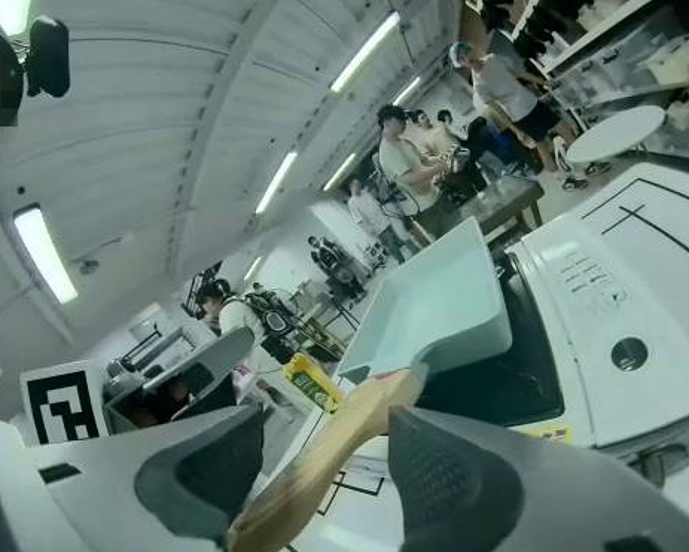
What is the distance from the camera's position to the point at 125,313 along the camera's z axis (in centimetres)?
254.7

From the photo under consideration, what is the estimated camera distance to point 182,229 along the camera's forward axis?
2660 mm

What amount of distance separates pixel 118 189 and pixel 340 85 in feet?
9.255

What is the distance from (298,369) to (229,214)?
13.935 ft

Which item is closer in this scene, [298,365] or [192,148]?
[298,365]

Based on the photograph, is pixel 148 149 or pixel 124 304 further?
pixel 124 304

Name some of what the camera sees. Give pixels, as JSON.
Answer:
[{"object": "wooden handle", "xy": [283, 500]}]

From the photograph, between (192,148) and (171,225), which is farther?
(171,225)

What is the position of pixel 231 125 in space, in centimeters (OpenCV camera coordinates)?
(-129.0, -182.9, 222.1)

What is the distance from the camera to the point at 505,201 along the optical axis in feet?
3.319

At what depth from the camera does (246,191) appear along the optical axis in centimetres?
372.0

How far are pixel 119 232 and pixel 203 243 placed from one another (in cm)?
195.2

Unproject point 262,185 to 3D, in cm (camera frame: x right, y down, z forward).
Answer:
(-154.4, -178.4, 402.5)

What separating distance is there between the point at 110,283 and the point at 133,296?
0.640 metres

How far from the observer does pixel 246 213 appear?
440.9 centimetres

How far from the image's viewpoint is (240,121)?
227.3cm

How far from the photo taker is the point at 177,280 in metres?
3.376

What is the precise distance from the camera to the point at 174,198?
7.670 feet
